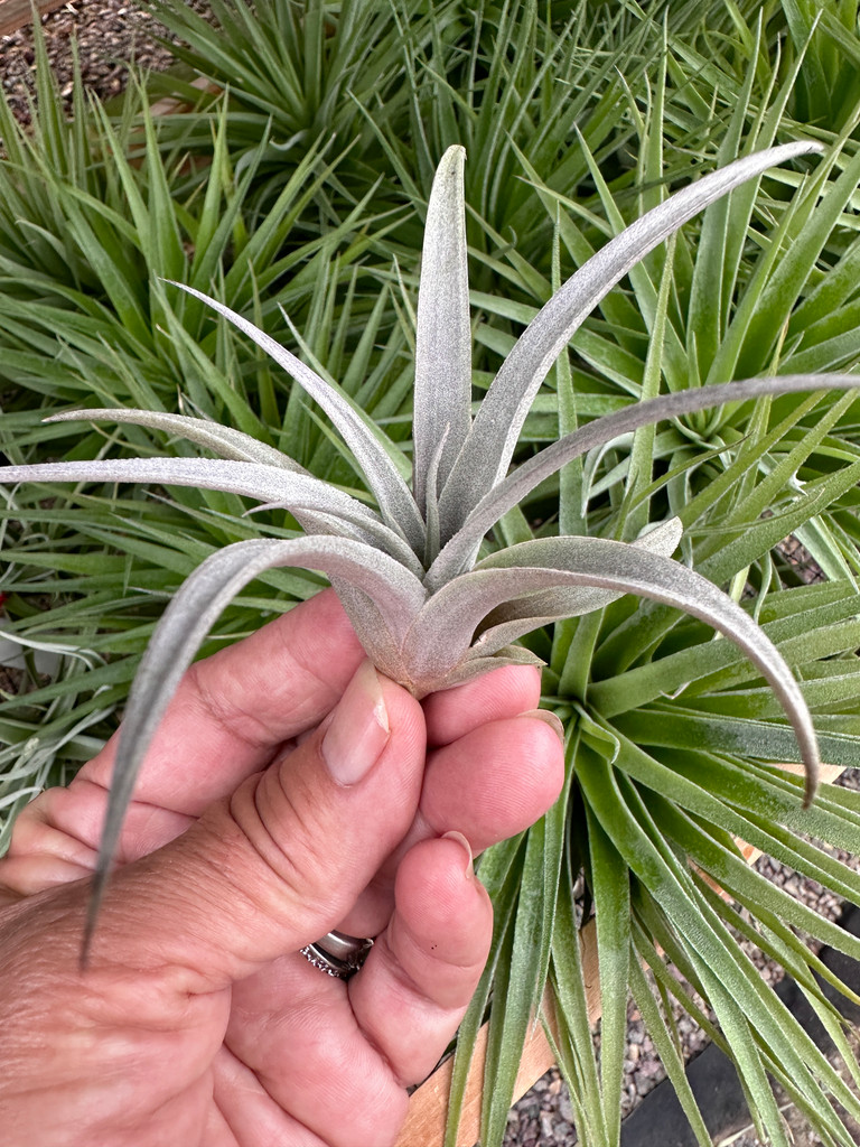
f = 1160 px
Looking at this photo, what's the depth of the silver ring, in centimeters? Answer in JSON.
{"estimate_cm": 24.8}
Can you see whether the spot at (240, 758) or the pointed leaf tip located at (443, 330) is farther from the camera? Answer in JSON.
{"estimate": "spot at (240, 758)"}
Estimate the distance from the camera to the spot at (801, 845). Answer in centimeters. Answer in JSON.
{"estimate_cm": 23.3}
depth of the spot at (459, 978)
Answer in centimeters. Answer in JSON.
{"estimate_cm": 22.0}
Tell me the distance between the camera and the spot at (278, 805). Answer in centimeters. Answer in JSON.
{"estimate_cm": 19.8}
